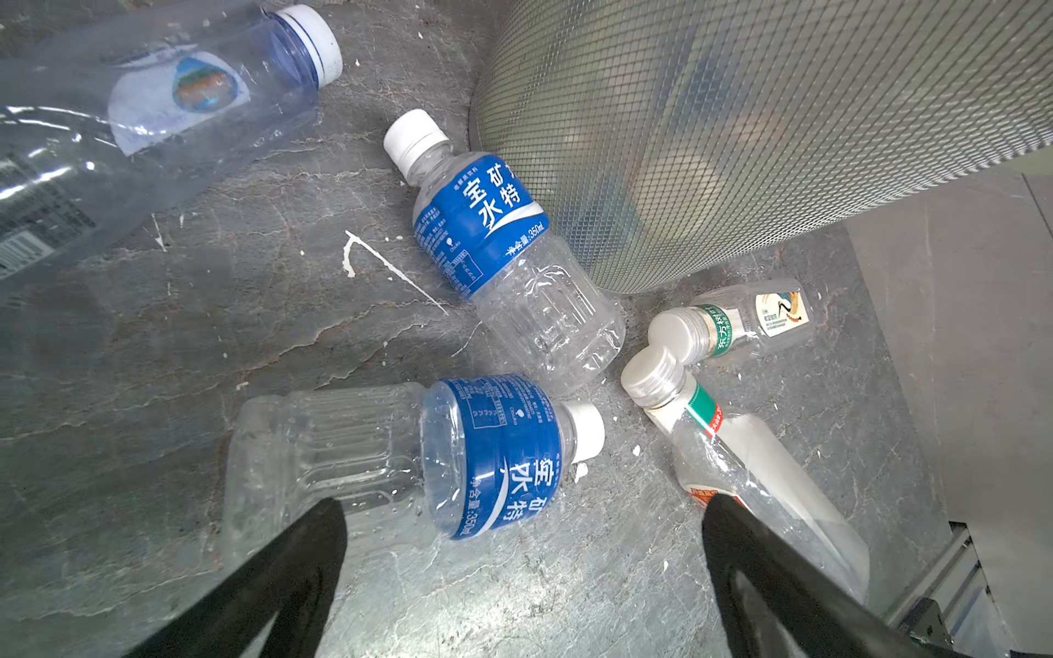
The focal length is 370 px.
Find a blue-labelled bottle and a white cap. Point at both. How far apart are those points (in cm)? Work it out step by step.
Blue-labelled bottle: pixel (510, 266), depth ≈ 18.5 cm
White cap: pixel (414, 133), depth ≈ 19.0 cm
Offset across the image ≈ 8.1 cm
Depth offset = 19.0 - 18.5 = 0.5 cm
Straight-line distance = sqrt(offset across the image^2 + depth offset^2) = sqrt(8.1^2 + 0.5^2) = 8.1 cm
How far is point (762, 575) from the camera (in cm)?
7.3
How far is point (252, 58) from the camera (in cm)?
15.7
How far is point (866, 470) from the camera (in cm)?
43.4
